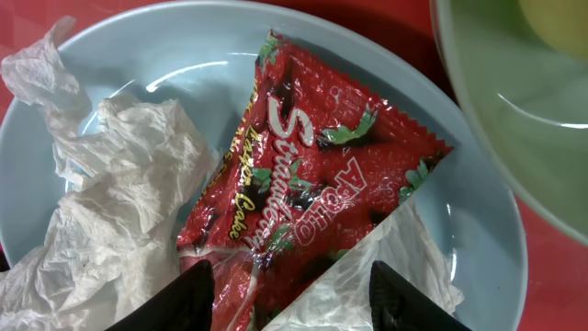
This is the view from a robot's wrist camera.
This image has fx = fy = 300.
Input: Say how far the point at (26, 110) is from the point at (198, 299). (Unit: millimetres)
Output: 81 mm
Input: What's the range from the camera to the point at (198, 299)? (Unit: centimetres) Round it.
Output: 8 cm
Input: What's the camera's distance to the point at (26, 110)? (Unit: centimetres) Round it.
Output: 9 cm
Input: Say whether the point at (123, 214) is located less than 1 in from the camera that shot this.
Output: no
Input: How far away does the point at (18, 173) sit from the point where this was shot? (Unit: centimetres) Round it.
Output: 11 cm
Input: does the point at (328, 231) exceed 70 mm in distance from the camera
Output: yes
